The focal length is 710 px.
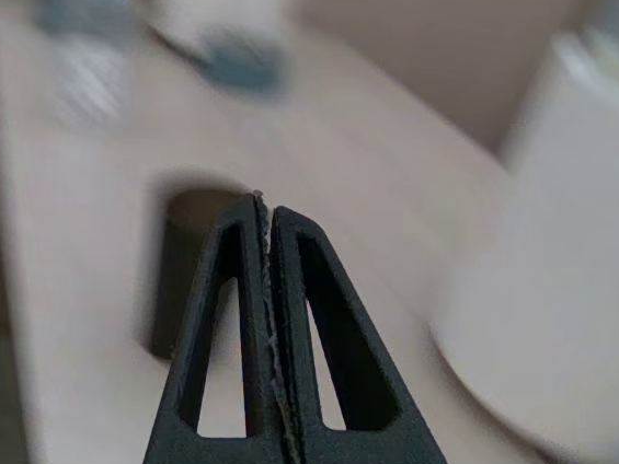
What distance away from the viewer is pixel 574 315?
18.38 inches

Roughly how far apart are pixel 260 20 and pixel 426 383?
2.241 feet

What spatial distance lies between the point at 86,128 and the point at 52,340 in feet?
1.168

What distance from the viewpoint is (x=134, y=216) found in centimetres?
63.8

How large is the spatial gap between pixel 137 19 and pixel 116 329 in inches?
32.00

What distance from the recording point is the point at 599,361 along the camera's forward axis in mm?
465

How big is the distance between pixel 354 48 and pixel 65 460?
1.210m

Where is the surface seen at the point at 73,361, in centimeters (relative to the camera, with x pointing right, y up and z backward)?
(-15.5, -8.6, -45.4)

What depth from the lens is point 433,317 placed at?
2.083 feet

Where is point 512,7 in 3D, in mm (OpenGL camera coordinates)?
(409, 465, -1588)

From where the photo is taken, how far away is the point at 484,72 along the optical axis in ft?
5.427

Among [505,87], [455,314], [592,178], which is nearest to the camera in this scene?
[592,178]

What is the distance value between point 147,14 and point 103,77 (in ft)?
1.657

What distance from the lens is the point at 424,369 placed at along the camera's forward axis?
0.566m

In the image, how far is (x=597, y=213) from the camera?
1.472ft

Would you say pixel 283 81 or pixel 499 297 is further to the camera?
pixel 283 81

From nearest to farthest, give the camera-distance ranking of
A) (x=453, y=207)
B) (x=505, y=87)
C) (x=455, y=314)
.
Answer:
(x=455, y=314), (x=453, y=207), (x=505, y=87)

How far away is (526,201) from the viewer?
490 mm

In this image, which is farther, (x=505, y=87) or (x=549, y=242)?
(x=505, y=87)

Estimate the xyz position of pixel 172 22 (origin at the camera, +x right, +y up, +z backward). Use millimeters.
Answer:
(-207, 313, -1062)

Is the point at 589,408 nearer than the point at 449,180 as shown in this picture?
Yes

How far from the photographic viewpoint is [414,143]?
100.5 cm

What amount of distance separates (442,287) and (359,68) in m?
0.655
